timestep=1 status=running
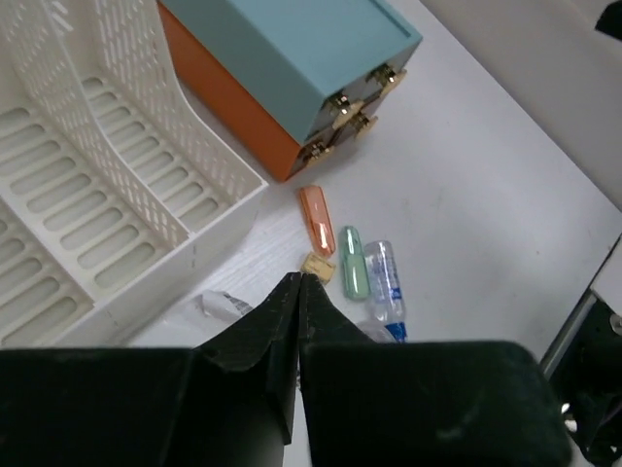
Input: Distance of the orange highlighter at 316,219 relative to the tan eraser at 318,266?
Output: The real-world distance between the tan eraser at 318,266 and the orange highlighter at 316,219 is approximately 5.4 cm.
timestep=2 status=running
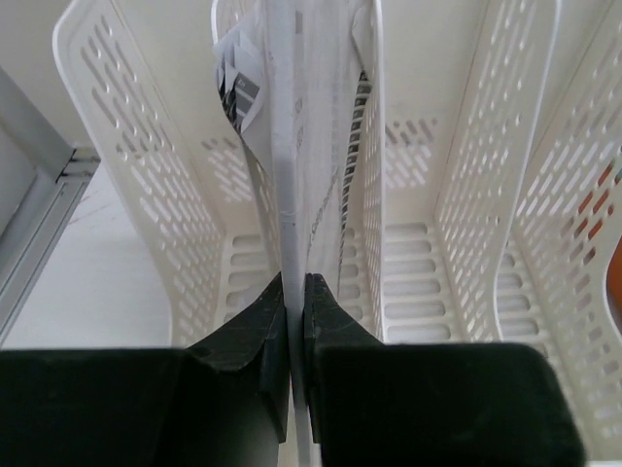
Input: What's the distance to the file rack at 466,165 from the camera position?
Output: The camera depth at the file rack at 466,165 is 31.5 cm.
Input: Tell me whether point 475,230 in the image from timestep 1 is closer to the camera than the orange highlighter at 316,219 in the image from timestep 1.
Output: no
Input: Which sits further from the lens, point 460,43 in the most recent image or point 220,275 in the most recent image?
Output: Between point 220,275 in the most recent image and point 460,43 in the most recent image, the greater distance from the camera belongs to point 220,275 in the most recent image.
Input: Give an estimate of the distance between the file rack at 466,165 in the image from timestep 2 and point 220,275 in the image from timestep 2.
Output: distance from the file rack at 466,165 in the image from timestep 2 to point 220,275 in the image from timestep 2 is roughly 26.7 cm
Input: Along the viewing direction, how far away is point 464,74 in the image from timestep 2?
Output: Seen from the camera, point 464,74 in the image from timestep 2 lies at a depth of 28.3 cm.
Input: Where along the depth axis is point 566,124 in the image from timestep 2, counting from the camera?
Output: The estimated depth of point 566,124 in the image from timestep 2 from the camera is 29.8 cm.
